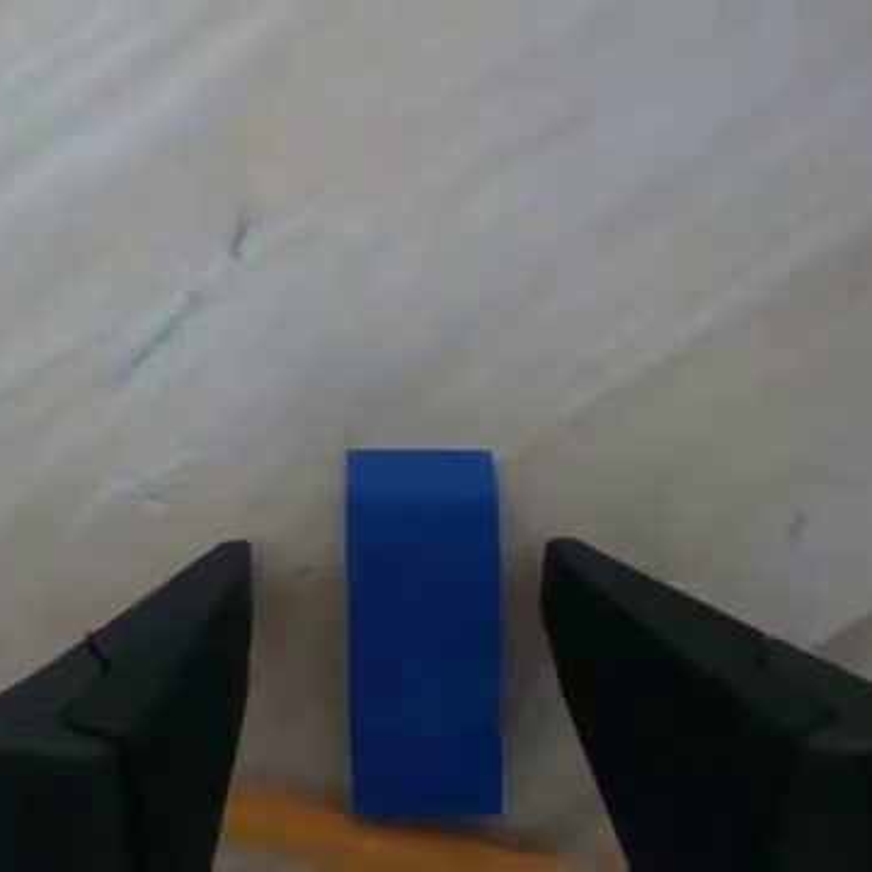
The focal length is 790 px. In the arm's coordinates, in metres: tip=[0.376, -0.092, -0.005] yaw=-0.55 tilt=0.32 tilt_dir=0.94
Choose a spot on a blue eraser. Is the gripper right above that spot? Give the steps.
Blue eraser: at (425, 546)
Going straight down, the gripper lands at: (403, 580)
Gap right in the picture ≈ 0.002 m
Gap up in the picture ≈ 0.006 m
Picture right, in the arm's axes = (cos(yaw), sin(yaw)) = (cos(-0.55), sin(-0.55)) = (0.853, -0.523)
Picture up, in the arm's axes = (-sin(yaw), cos(yaw)) = (0.523, 0.853)
Move = gap right × picture right + gap up × picture up = 0.002 × (0.853, -0.523) + 0.006 × (0.523, 0.853) = (0.005, 0.004) m
Goal = tip + move = (0.376, -0.092) + (0.005, 0.004) = (0.381, -0.088) m
Distance to move = √(0.005² + 0.004²) = 0.006 m
Lined up (within 0.02 m)? 0.006 < 0.02, so yes
